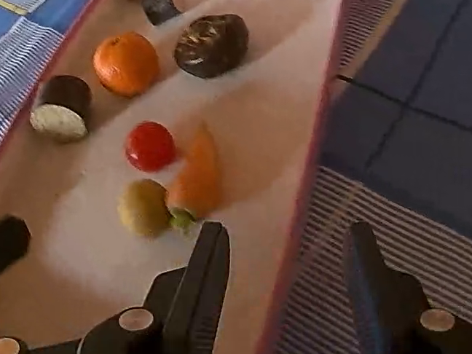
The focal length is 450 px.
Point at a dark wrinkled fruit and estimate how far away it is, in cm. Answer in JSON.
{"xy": [212, 45], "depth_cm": 24.2}
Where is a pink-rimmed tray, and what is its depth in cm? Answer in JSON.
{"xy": [82, 269], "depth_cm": 19.9}
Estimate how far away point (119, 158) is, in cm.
23.7
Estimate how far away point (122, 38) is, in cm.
24.9
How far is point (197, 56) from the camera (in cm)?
24.4
